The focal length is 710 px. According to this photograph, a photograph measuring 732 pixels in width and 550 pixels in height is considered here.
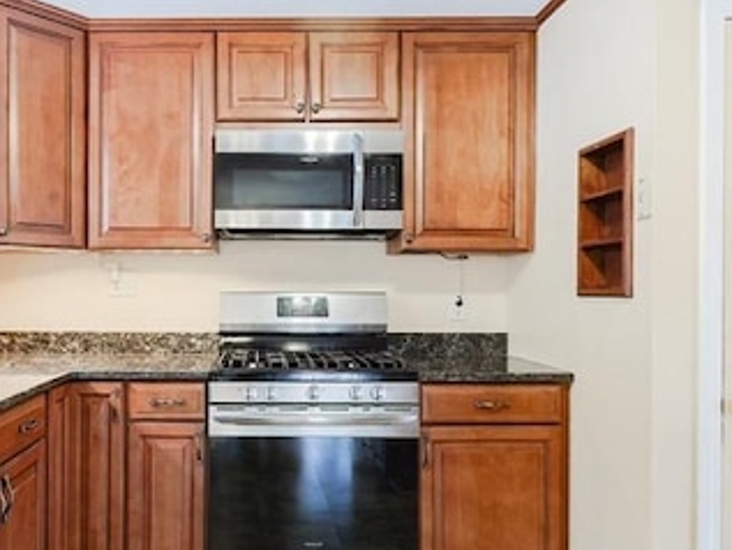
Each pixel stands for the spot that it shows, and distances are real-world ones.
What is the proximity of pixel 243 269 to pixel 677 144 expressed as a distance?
1758 mm

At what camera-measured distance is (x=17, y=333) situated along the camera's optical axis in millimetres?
3022

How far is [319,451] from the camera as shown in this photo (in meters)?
2.56

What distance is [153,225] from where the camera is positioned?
2.86 metres

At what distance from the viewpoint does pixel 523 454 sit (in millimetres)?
2752

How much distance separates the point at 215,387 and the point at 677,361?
1.47 meters

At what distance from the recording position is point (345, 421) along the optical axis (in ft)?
8.48

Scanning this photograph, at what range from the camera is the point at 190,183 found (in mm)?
2890

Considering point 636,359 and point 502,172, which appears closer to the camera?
point 636,359

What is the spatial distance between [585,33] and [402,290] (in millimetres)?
1244

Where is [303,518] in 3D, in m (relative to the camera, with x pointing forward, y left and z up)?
(2.56, 0.24, -0.89)

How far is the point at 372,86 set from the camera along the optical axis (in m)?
3.03

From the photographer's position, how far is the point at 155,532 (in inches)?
99.0

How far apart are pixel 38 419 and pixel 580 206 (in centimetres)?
199

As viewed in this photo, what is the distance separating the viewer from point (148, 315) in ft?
10.3

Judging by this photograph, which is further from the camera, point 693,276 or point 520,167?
point 520,167

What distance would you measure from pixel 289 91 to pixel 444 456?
5.20 feet

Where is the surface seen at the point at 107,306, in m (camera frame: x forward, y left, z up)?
(3.11, 1.20, -0.14)

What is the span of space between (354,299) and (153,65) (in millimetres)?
1314

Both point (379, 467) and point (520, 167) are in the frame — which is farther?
point (520, 167)

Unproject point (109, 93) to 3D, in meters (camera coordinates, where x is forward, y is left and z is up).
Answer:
(2.83, 1.07, 0.75)
